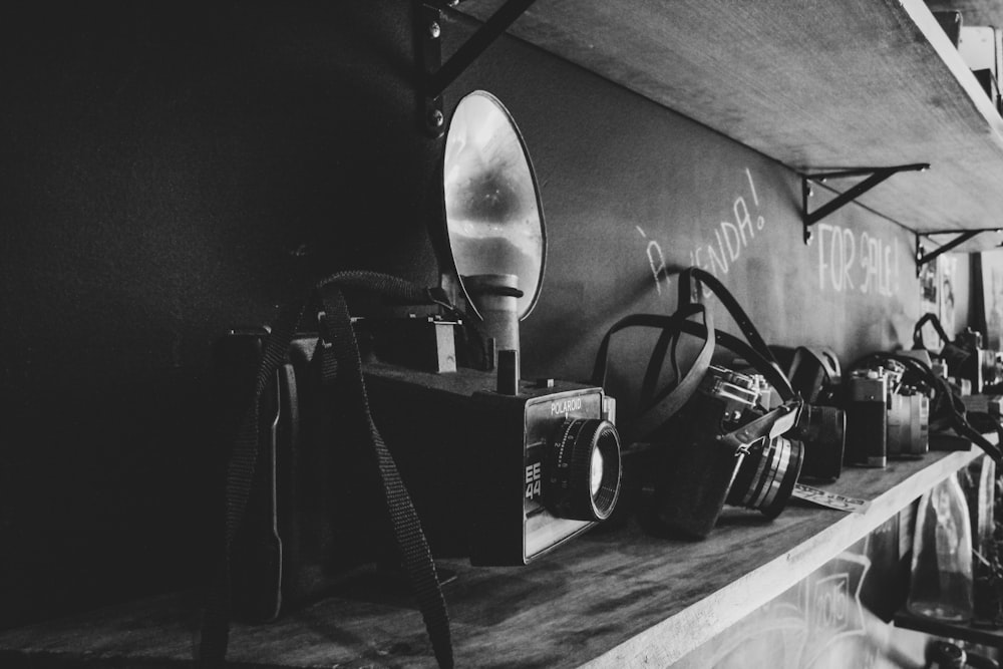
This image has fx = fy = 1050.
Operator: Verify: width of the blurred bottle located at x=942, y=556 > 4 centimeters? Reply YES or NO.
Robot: YES
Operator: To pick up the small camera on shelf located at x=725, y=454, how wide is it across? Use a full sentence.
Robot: The span of the small camera on shelf located at x=725, y=454 from edge to edge is 12.1 centimeters.
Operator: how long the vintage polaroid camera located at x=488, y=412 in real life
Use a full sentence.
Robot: The object referred to as the vintage polaroid camera located at x=488, y=412 is roughly 28.1 centimeters long.
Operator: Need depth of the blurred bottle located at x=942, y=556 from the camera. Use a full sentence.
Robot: Looking through the camera, the blurred bottle located at x=942, y=556 is about 165.1 centimeters away.
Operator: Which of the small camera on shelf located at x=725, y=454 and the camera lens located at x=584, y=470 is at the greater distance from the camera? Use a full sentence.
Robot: Of the small camera on shelf located at x=725, y=454 and the camera lens located at x=584, y=470, the more distant from the viewpoint is the small camera on shelf.
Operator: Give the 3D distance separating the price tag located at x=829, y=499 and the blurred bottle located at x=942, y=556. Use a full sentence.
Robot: The Euclidean distance from the price tag located at x=829, y=499 to the blurred bottle located at x=942, y=556 measures 89.2 centimeters.
